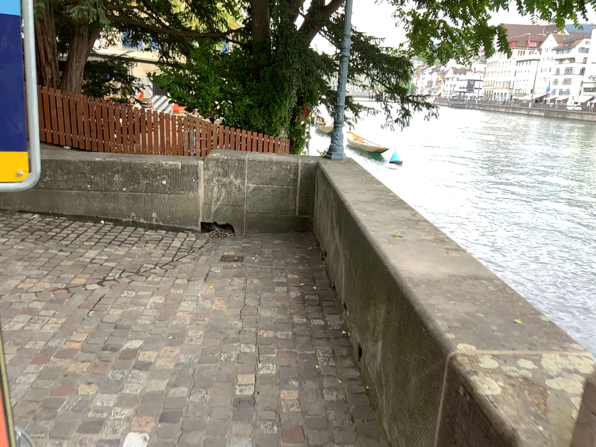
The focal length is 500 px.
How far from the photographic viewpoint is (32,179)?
5.03 ft

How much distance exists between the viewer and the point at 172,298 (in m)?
3.39

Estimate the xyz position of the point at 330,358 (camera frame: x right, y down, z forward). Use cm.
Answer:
(21, 74, 272)

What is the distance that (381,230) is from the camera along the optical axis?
263 centimetres

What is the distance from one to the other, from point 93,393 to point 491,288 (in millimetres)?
1789

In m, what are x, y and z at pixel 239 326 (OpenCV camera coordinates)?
(-0.33, 0.62, 3.04)

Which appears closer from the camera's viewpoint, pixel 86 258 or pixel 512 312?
pixel 512 312

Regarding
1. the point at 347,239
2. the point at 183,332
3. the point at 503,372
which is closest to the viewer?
the point at 503,372

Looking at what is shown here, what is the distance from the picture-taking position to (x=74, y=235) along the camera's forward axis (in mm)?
4594

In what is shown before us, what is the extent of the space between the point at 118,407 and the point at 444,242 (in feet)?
5.65

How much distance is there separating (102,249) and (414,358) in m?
3.33

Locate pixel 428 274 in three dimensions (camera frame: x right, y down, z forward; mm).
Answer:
(548, 206, 2010)

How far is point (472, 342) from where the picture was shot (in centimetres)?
148

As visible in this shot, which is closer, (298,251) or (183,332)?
(183,332)

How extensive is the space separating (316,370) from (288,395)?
0.30 metres

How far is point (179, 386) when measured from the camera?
7.72 feet

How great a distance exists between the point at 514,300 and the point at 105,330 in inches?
86.0

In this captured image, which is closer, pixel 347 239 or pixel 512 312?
pixel 512 312

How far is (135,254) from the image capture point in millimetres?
4281

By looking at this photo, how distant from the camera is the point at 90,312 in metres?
3.08

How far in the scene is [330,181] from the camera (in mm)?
4137

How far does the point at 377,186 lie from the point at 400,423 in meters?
2.34

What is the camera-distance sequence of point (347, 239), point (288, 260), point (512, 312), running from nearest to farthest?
point (512, 312), point (347, 239), point (288, 260)
